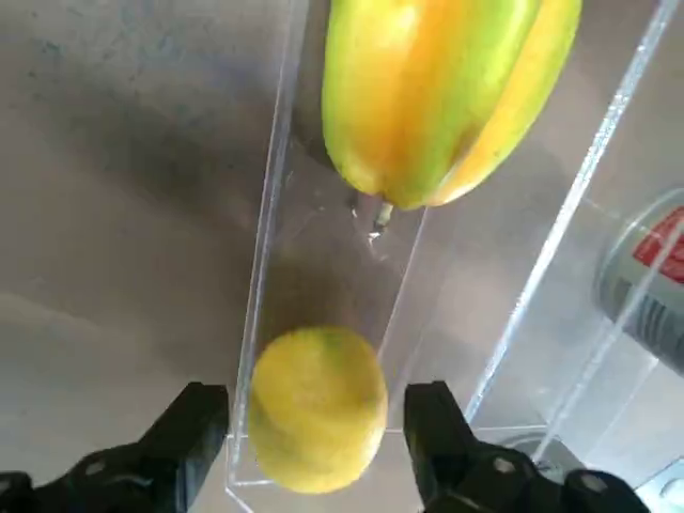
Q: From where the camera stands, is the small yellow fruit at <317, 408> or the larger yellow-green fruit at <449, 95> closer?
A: That would be the larger yellow-green fruit.
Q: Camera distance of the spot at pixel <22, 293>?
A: Its depth is about 16.5cm.
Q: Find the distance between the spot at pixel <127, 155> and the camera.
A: 15.0cm from the camera.
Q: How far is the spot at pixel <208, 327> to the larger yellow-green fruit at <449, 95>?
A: Best guess: 14.6cm.
